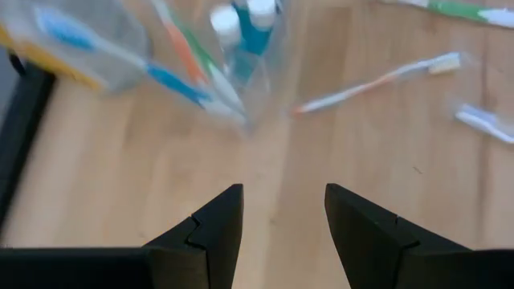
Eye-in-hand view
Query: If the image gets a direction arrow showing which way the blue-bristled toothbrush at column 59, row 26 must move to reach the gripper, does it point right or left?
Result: Right
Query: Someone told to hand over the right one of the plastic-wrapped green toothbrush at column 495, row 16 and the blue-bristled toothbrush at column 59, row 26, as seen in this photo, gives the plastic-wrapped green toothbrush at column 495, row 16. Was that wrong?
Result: No
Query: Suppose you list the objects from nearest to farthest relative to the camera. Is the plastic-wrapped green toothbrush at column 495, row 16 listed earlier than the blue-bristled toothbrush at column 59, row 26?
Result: No
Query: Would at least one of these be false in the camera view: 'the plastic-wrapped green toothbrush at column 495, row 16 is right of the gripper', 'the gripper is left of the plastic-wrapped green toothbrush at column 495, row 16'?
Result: No
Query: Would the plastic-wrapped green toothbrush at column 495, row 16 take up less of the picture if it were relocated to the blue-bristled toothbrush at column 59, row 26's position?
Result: No
